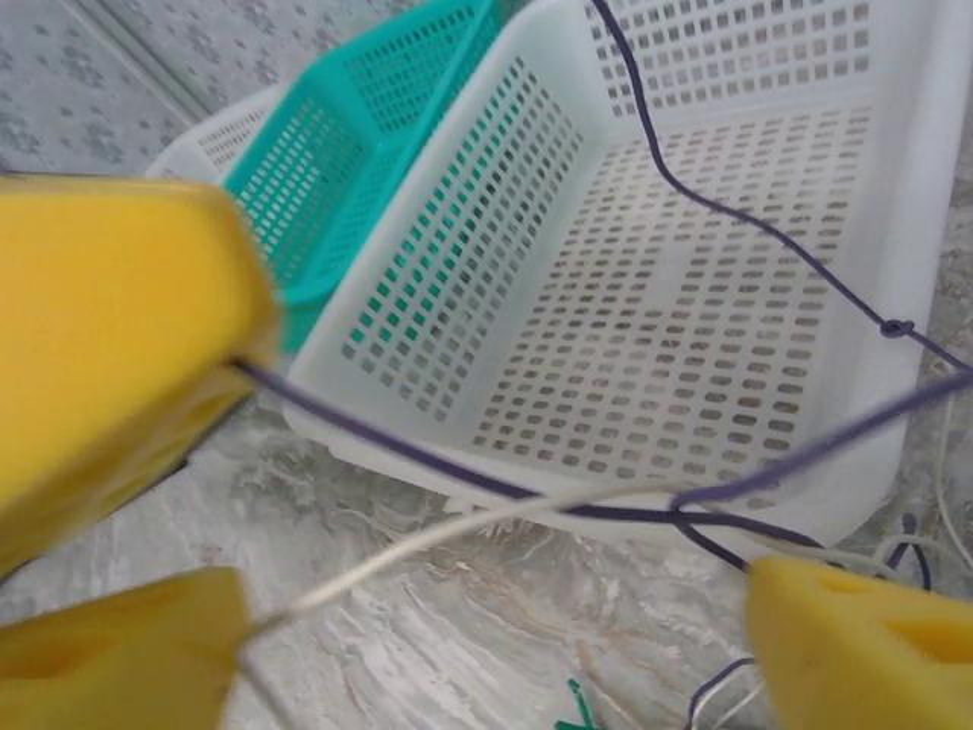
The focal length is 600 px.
Does a leftward nudge carry the small knot located at column 893, row 327 toward the centre or away from the centre of the image?

toward the centre

Where would you grab the small knot located at column 893, row 327, its left or right side, to pull it in toward the middle of the image?

left

